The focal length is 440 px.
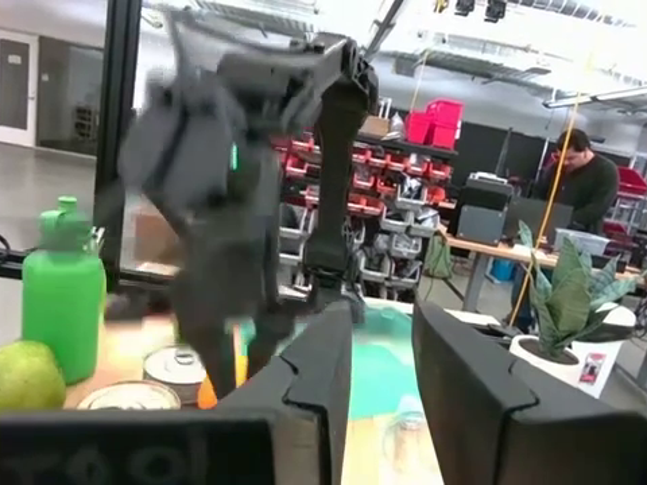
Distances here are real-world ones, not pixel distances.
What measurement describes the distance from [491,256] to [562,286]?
2.05 meters

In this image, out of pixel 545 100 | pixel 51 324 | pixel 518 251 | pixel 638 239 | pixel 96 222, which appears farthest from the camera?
pixel 545 100

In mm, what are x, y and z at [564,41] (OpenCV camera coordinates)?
(2333, -1951, 4140)

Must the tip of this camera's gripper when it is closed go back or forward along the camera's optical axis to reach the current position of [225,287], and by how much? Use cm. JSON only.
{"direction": "forward", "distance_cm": 14.2}

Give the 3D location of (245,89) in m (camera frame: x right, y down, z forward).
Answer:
(-0.055, -0.109, 0.314)

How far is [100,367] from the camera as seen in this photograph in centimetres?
51.6

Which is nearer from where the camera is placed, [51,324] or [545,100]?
[51,324]

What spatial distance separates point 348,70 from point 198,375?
1.236ft

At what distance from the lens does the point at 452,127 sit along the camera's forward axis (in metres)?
2.25

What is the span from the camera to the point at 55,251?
44.7 cm

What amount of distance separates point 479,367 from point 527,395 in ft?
0.03

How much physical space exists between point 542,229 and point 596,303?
6.215ft

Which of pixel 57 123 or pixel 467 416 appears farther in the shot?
pixel 57 123

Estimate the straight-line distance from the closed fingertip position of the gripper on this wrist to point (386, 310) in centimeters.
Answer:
61.3

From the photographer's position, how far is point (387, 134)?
2.27 metres

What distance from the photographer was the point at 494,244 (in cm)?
229.4

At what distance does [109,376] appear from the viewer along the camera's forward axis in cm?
50.2

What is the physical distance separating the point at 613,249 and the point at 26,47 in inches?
224.70

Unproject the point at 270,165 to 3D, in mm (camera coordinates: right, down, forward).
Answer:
(-37, -54, 306)

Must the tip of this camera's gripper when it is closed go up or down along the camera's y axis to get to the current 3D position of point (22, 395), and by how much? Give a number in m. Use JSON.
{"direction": "down", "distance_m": 0.111}

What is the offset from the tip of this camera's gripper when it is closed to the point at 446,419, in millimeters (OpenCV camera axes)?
(9, 14, -29)

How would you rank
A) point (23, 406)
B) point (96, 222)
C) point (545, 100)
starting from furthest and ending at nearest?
point (545, 100) > point (96, 222) > point (23, 406)

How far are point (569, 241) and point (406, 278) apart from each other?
188.8cm

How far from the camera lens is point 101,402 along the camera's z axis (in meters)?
0.39

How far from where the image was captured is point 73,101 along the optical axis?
4.85 metres

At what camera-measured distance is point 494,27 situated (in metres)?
4.17

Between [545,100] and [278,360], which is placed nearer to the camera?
[278,360]
